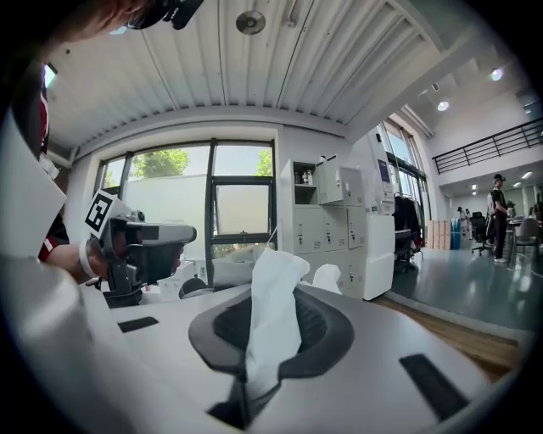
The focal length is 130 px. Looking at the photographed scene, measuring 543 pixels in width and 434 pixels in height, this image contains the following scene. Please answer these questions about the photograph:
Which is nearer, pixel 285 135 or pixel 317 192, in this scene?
pixel 317 192

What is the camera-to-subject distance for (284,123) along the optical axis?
1680mm

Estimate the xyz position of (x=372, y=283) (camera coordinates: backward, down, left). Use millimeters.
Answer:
(-1259, 788, -1210)

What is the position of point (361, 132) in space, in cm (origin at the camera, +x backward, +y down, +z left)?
(-165.9, -145.5, -147.5)

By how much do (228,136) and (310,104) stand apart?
1353 millimetres

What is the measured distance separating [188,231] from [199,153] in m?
2.17

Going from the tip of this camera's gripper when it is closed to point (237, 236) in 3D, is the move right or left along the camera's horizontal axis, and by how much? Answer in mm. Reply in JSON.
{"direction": "left", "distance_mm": 514}

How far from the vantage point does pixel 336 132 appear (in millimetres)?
1815

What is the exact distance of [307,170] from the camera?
1.33 metres

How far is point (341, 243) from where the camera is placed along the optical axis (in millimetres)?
1253

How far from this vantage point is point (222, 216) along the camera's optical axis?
1.84 m

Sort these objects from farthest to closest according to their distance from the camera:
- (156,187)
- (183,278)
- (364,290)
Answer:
1. (156,187)
2. (364,290)
3. (183,278)

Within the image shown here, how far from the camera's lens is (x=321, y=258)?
3.928 feet

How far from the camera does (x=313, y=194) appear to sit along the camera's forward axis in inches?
53.08

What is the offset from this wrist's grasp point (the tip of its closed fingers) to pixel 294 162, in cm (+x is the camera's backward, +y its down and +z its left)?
(-111.1, -62.7, -22.0)

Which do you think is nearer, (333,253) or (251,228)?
(333,253)

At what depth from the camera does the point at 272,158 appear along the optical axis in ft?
6.37

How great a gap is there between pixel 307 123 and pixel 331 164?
3.783 ft

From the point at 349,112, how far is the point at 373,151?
1.09m

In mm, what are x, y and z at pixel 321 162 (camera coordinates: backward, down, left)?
(-1183, -574, -485)

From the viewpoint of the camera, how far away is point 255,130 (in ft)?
5.55

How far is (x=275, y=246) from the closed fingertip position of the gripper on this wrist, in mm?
1858

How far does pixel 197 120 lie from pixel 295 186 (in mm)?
1724

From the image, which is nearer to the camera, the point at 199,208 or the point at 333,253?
the point at 333,253

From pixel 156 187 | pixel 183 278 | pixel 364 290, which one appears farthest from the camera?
pixel 156 187

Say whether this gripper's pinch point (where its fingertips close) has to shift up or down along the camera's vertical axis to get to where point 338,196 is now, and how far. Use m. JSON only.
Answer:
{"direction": "up", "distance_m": 0.254}

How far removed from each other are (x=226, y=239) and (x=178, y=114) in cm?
200.5
